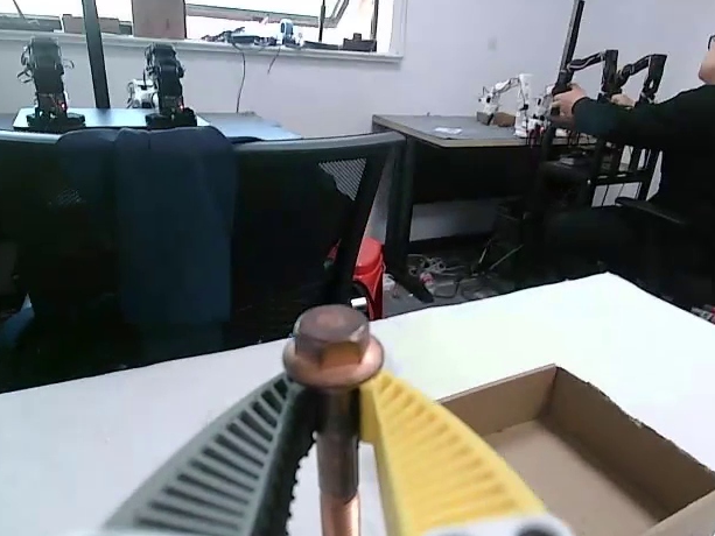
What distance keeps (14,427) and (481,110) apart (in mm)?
2602

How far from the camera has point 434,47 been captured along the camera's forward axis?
8.845 feet

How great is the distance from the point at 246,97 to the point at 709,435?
229.4 cm

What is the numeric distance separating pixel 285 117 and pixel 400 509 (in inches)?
102.06

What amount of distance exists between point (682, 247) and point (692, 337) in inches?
39.62

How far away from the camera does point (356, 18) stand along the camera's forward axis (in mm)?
2524

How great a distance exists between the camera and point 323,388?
0.115 m

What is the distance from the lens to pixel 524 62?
2.915 m

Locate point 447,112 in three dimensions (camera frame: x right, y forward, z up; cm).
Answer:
(48.4, 284.0, 83.8)

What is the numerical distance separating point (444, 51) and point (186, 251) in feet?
7.959

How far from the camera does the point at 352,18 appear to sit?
8.259ft

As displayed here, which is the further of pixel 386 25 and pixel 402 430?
pixel 386 25

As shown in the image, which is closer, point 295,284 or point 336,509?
point 336,509

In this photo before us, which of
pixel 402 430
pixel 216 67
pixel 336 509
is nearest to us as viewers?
pixel 402 430

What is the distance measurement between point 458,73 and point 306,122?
0.880 meters

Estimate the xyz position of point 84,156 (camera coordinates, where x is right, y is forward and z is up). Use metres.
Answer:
(-0.321, 0.624, 0.131)

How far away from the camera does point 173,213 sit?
649 millimetres

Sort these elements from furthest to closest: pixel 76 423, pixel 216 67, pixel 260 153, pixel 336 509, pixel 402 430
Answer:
pixel 216 67 → pixel 260 153 → pixel 76 423 → pixel 336 509 → pixel 402 430

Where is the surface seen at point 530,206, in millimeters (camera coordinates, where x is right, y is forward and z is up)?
(784, 2392, 278)

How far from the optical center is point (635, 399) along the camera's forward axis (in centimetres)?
62.6

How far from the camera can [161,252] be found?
2.175ft

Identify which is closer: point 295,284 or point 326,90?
point 295,284

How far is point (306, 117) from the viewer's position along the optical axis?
2570 mm
